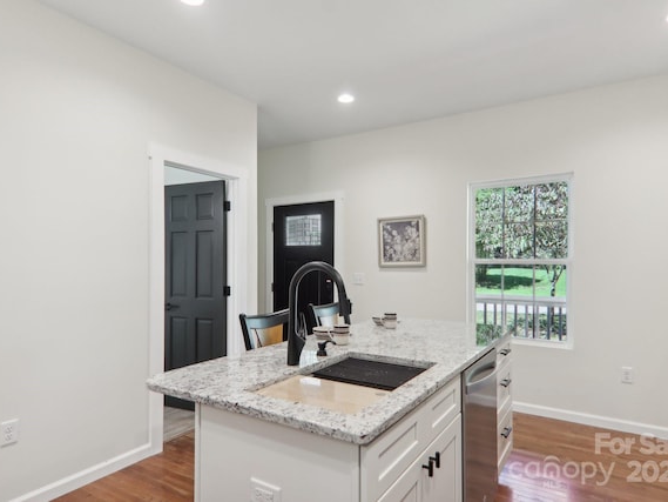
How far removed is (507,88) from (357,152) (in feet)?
5.60

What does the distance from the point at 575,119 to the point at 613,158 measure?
17.4 inches

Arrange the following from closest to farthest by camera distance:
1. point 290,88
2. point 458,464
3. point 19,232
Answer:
point 458,464
point 19,232
point 290,88

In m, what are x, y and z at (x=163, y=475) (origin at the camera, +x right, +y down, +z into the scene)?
(-1.06, 1.40, 2.63)

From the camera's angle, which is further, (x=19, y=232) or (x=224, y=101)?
(x=224, y=101)

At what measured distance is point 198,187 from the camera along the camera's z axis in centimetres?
375

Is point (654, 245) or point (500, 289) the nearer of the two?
point (654, 245)

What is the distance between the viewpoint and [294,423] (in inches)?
44.7

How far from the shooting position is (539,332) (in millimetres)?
3679

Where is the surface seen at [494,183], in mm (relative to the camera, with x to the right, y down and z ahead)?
(1494, -620, 3867)

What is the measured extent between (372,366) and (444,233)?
2517 millimetres

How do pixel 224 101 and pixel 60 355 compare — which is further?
pixel 224 101

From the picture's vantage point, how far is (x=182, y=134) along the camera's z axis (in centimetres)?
311

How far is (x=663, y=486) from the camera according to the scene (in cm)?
246

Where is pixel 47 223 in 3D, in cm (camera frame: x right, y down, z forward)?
(-158, -15, 235)

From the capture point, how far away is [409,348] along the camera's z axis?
6.65 feet

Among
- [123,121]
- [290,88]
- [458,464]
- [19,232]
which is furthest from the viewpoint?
[290,88]

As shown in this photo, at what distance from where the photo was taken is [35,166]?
230cm

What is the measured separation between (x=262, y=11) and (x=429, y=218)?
2.47 meters

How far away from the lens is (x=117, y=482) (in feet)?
8.31

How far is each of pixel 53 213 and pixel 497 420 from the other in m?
2.68

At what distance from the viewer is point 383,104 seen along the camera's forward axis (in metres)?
3.77

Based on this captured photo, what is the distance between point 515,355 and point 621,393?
80 cm
